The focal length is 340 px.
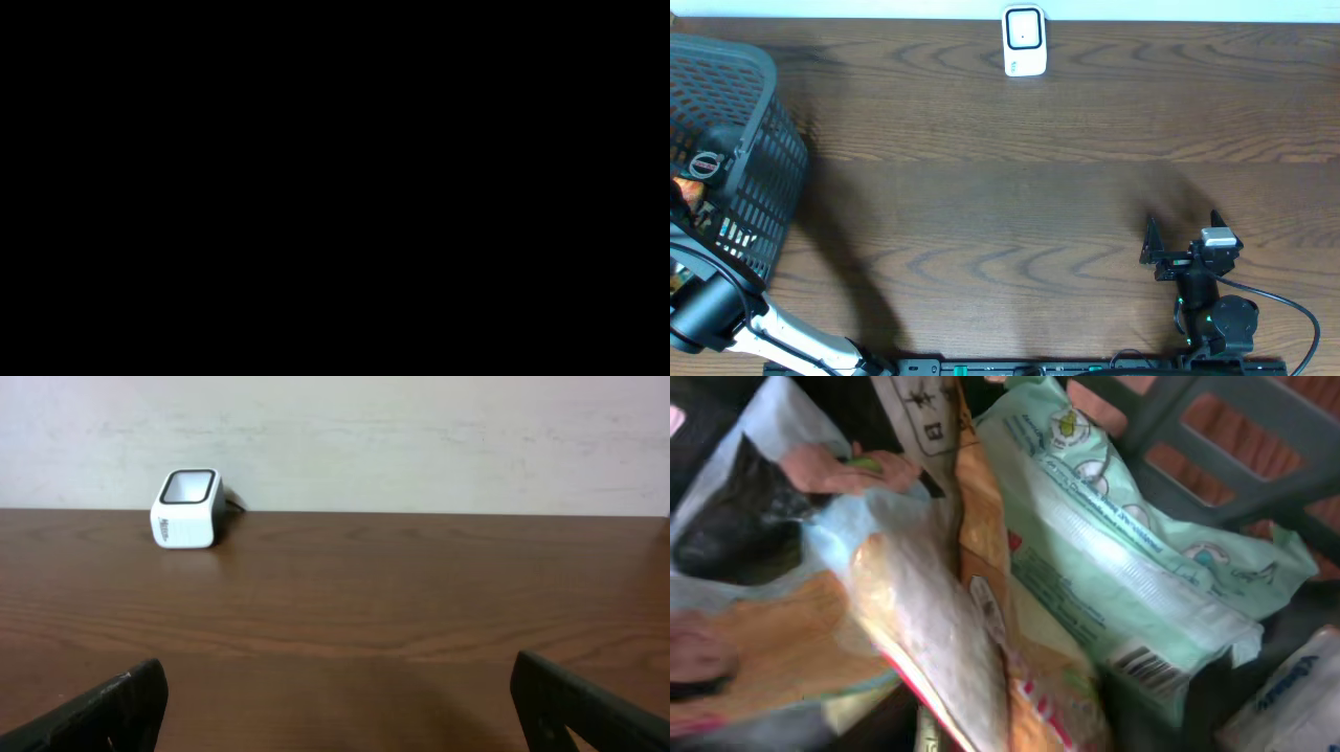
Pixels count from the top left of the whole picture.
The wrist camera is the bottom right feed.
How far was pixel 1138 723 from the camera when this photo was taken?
6.5 cm

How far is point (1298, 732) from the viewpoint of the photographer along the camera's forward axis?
0.09 metres

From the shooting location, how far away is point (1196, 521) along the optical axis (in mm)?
103

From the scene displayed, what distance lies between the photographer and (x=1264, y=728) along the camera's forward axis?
100 mm

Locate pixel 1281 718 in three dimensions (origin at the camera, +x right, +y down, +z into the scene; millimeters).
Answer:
(79, 45, 98)

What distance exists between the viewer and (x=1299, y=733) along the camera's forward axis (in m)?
0.09

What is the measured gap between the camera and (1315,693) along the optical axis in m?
0.10

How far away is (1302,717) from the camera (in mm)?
94

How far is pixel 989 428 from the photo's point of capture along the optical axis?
0.11 m

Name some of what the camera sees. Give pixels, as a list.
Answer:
- mint-green pack (1130, 574)
- barcode (1150, 668)
- white packet (1288, 699)
